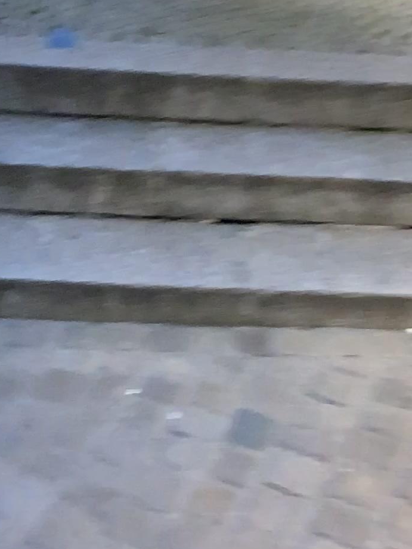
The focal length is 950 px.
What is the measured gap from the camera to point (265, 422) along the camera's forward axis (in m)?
1.91

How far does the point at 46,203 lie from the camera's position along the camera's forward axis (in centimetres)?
230

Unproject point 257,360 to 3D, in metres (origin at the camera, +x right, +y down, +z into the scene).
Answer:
(0.11, 0.18, 2.08)

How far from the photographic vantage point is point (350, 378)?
6.75 feet

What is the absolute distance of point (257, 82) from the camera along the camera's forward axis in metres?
2.54

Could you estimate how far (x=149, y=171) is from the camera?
2.33m

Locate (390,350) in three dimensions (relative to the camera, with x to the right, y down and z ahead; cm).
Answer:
(41, 17, 215)

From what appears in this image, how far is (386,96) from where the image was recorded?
8.53ft

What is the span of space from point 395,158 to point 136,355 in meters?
0.88

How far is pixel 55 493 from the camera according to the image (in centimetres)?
169

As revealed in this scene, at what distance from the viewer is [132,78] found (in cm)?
250

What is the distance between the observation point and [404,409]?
1.98 metres

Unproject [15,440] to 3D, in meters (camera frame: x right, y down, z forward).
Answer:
(-0.36, 0.31, 1.81)
